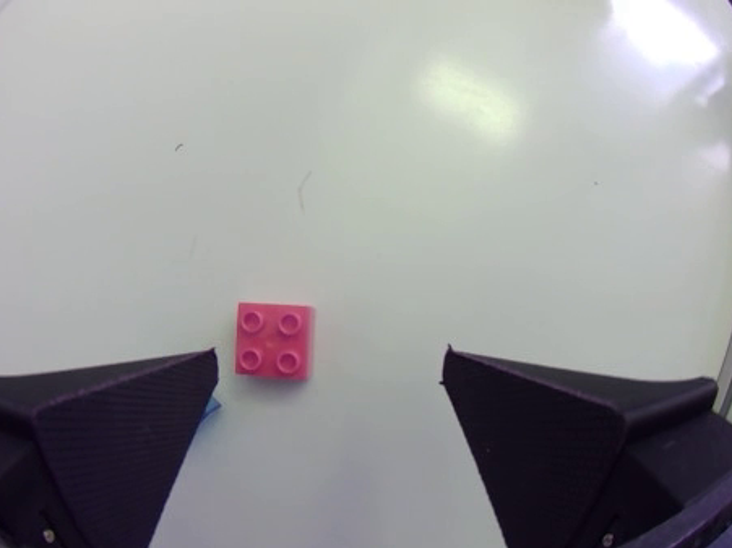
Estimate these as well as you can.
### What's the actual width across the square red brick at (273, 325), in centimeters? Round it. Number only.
3

